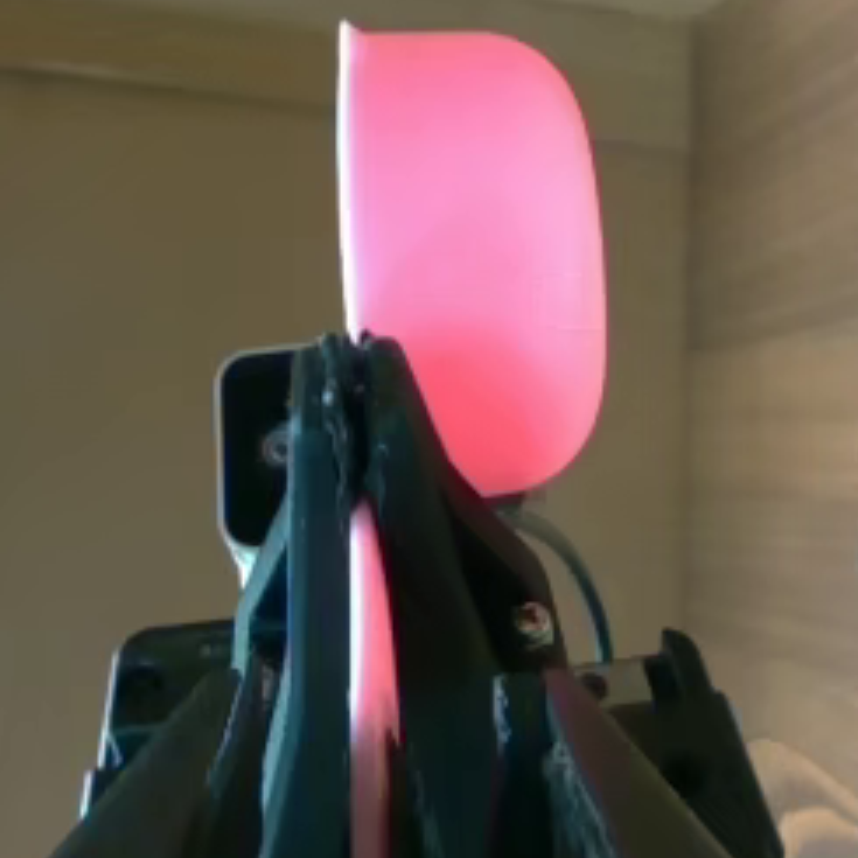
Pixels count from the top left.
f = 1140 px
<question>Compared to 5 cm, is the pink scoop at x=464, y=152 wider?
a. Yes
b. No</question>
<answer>b.</answer>
